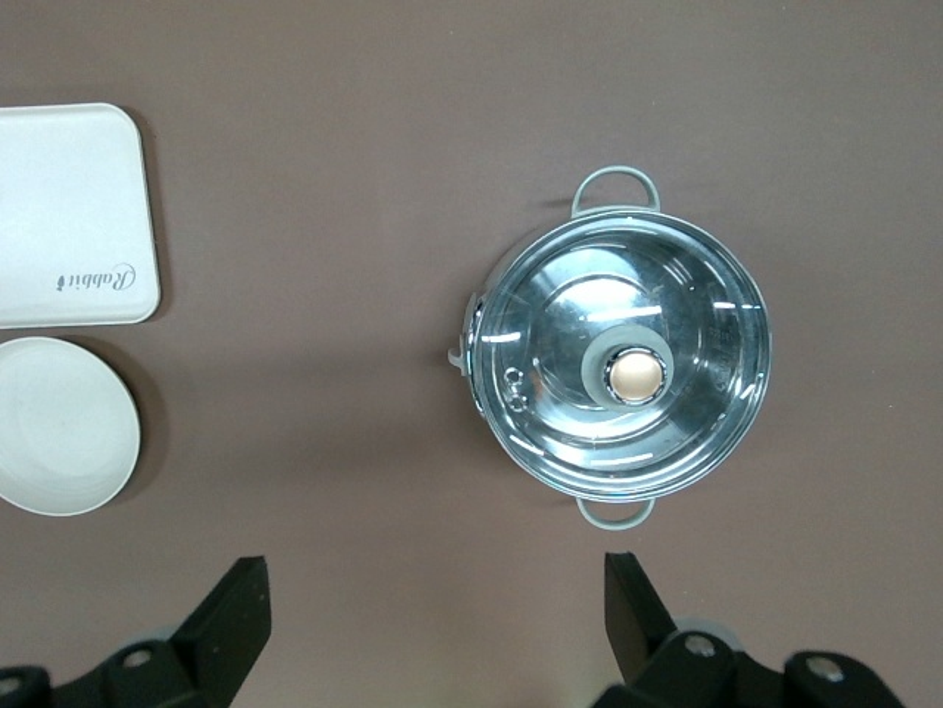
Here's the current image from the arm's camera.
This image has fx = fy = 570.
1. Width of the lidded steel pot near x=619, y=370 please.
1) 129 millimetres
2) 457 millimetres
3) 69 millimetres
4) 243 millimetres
4
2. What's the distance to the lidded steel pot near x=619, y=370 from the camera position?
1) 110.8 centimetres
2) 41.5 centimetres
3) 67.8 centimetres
2
